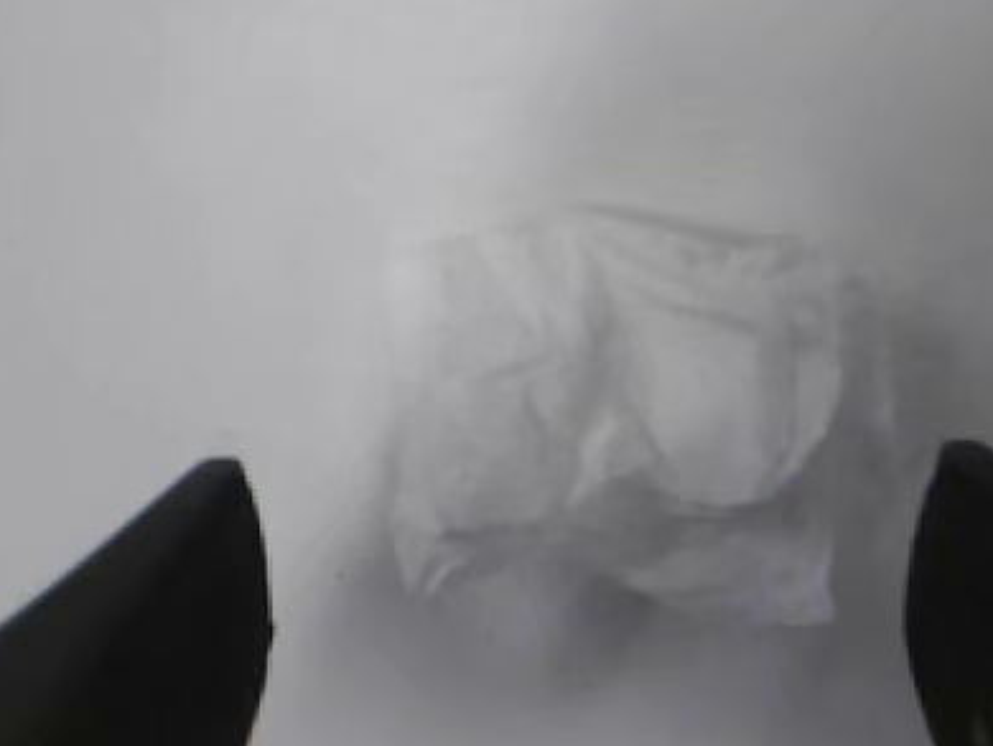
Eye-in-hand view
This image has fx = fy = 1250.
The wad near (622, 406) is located 3 centimeters from the end effector's fingertips.
